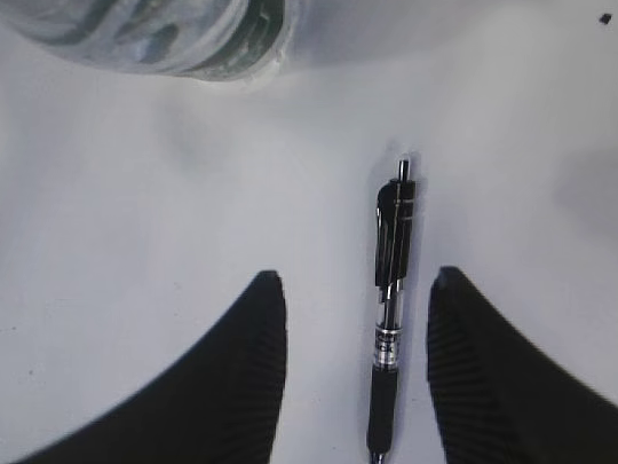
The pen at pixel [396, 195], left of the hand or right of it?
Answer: Right.
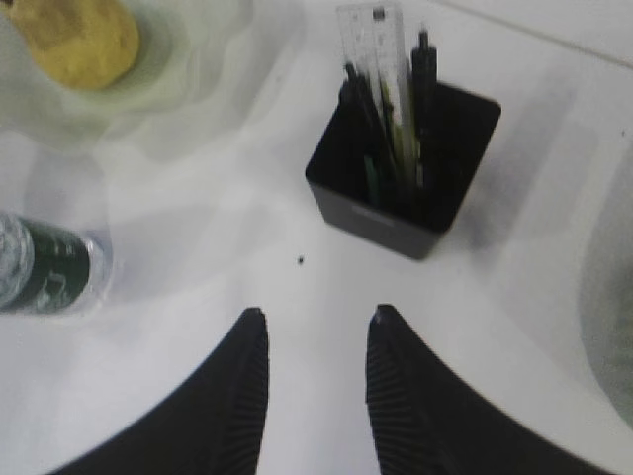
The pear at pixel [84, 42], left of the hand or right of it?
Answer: Left.
